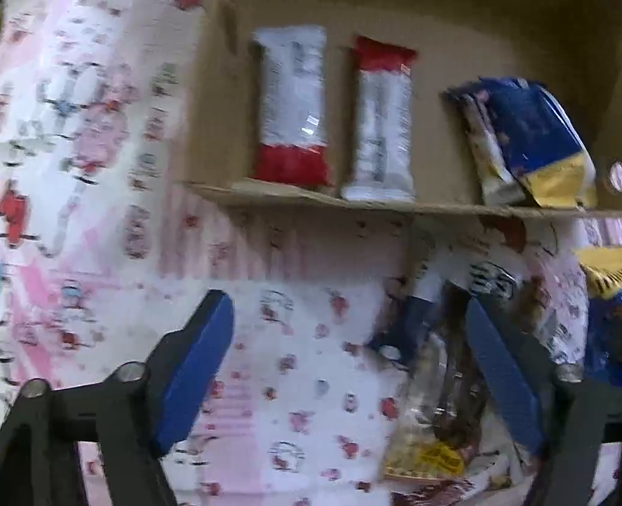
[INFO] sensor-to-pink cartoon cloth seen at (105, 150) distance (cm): 19.5
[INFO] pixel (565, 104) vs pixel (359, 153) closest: pixel (359, 153)
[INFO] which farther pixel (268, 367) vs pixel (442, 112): pixel (442, 112)
